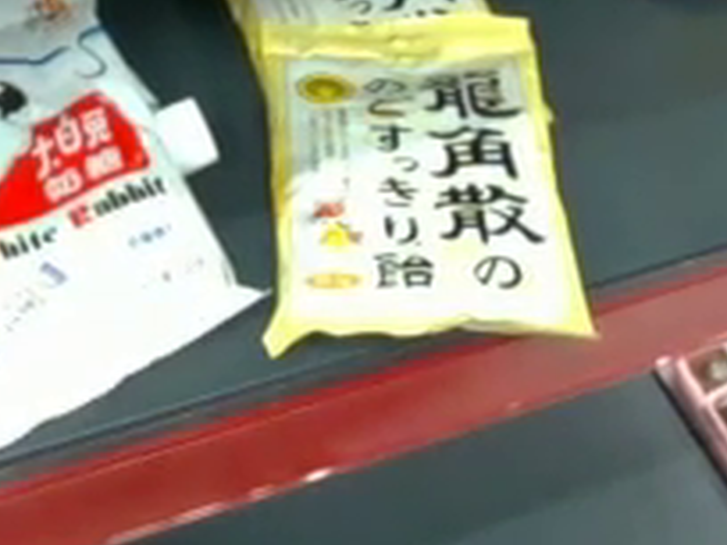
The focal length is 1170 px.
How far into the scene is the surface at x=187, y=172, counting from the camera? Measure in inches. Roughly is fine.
approx. 20 in

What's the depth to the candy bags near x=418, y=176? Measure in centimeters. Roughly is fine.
approx. 51 cm

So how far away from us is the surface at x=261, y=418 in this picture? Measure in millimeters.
approx. 464 mm

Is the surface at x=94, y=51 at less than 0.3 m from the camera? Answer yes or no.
no

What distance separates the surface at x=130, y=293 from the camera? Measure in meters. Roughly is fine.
approx. 0.46 m

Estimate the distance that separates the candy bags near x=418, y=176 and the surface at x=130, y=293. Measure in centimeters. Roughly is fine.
approx. 14 cm

